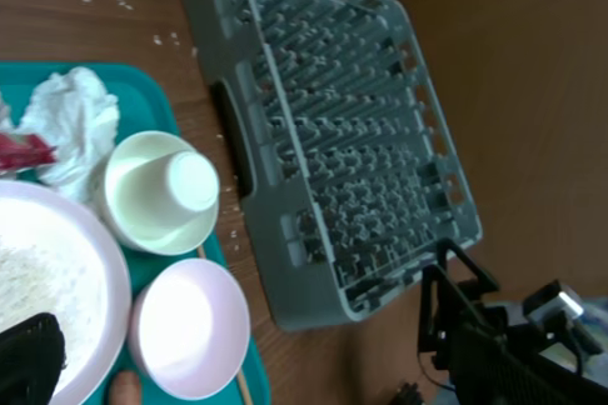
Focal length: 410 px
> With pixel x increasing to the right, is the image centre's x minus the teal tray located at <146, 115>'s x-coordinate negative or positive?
positive
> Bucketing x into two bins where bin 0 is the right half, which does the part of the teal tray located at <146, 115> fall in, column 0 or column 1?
column 1
